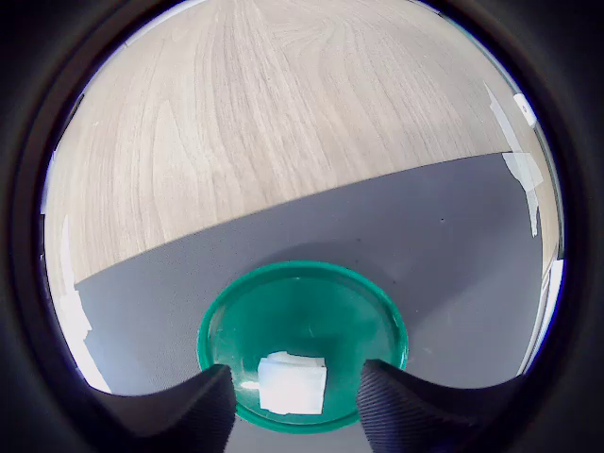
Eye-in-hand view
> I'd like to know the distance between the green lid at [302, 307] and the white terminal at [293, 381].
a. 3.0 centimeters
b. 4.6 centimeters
a
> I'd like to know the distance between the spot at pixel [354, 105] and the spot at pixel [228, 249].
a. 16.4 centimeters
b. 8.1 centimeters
b
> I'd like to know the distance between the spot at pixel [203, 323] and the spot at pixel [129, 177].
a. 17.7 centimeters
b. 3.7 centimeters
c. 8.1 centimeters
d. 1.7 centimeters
c
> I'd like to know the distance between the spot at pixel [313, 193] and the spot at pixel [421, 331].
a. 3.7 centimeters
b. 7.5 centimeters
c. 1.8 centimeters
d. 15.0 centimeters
b
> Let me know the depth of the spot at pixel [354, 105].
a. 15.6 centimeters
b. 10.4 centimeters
b
